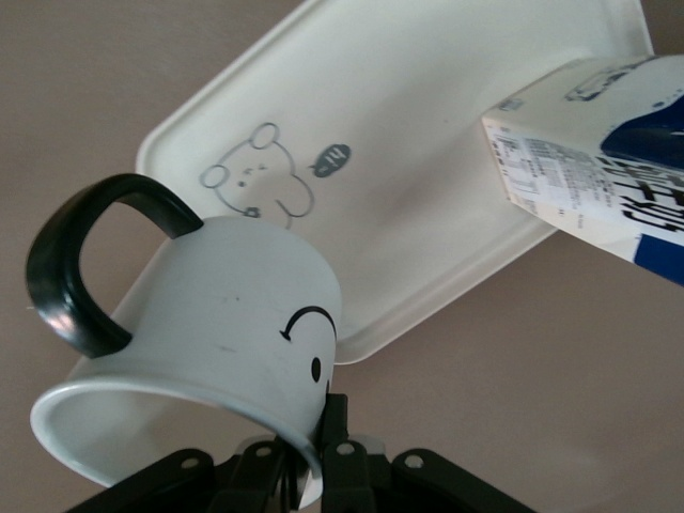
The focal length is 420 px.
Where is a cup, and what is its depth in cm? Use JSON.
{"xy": [212, 357], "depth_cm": 11.3}
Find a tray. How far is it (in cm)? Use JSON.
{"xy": [338, 134], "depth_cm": 26.4}
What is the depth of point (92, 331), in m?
0.103
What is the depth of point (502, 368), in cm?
37.7
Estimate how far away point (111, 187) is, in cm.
11.8
